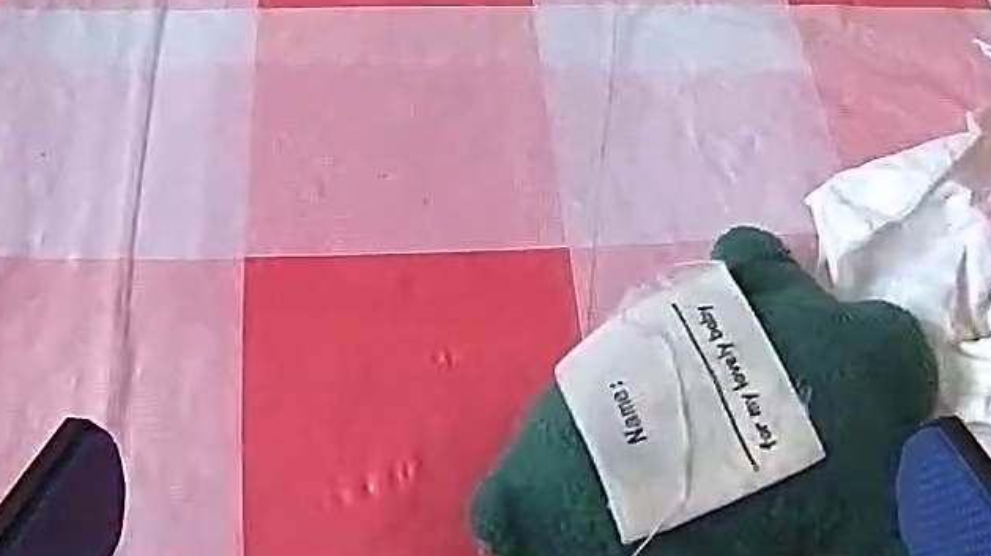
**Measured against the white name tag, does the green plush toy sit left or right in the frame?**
right

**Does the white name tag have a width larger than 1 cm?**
yep

